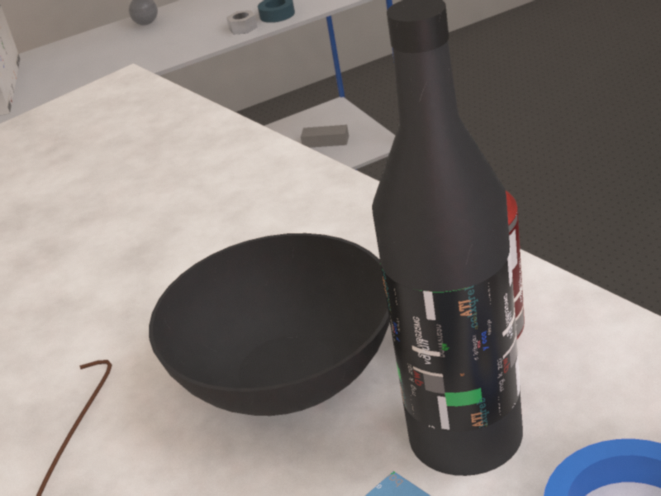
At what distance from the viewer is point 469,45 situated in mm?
3273

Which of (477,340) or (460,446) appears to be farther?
(460,446)

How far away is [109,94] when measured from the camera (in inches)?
47.97

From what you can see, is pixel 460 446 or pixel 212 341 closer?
pixel 460 446

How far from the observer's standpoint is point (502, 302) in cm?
59.3

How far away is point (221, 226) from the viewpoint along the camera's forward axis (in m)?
0.944

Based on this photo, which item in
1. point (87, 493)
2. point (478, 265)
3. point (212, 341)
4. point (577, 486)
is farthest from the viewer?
point (212, 341)

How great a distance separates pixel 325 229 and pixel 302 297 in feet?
0.403

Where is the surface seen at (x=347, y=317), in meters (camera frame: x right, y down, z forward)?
(0.013, 0.052, 0.781)

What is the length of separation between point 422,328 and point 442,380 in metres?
0.040

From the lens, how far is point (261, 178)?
1.003m

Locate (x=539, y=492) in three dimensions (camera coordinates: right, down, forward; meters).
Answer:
(0.130, 0.151, 0.637)

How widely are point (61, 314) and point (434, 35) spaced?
1.586ft

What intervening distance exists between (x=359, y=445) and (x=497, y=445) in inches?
3.86

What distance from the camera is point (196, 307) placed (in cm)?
78.4

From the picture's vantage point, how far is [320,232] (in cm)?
90.9

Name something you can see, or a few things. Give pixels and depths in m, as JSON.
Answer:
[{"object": "bowl", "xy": [272, 322], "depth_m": 0.802}]

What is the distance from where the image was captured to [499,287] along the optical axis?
1.919 ft
